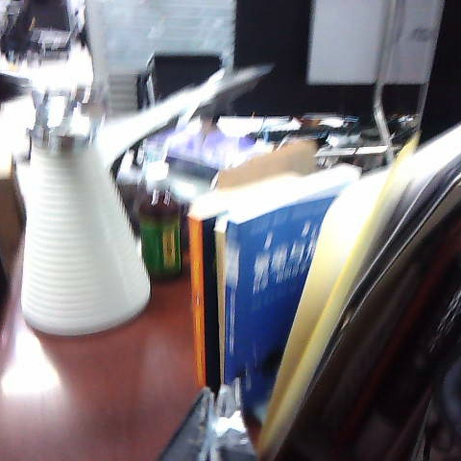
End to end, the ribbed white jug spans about 0.240 meters.
